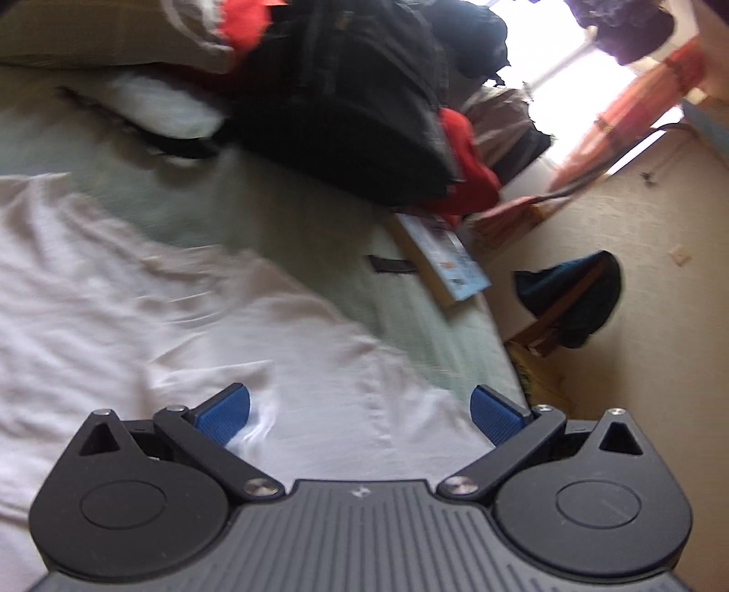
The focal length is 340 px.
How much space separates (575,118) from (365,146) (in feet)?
7.632

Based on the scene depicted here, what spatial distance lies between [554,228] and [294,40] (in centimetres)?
172.8

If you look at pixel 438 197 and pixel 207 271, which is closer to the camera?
pixel 207 271

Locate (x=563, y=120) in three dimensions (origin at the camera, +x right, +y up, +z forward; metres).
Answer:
(1.439, 1.321, 1.828)

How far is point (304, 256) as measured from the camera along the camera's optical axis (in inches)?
13.39

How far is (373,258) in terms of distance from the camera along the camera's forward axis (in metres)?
0.441

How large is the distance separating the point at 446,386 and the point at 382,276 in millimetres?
162

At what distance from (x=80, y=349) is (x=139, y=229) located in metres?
0.111

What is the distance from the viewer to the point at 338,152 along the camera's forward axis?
0.383 metres

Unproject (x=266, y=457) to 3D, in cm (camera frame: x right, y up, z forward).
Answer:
(-5.7, -9.1, 18.5)

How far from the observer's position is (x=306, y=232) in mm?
369

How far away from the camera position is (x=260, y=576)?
0.038 metres

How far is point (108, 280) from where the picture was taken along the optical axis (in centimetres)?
17.0

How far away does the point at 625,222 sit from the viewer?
1287 mm

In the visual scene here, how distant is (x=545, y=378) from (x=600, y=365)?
0.359m

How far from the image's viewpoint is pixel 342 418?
9.69 inches

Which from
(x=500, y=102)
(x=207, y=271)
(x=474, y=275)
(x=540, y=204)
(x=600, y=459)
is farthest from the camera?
(x=540, y=204)

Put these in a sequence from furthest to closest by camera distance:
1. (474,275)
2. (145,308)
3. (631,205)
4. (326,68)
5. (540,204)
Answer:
(540,204) → (631,205) → (474,275) → (326,68) → (145,308)

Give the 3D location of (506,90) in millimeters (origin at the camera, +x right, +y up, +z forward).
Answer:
(805, 1201, 1476)

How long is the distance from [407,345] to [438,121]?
13.60 inches

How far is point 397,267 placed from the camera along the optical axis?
493mm

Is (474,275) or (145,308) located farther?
(474,275)

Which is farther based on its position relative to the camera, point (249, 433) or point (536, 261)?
point (536, 261)
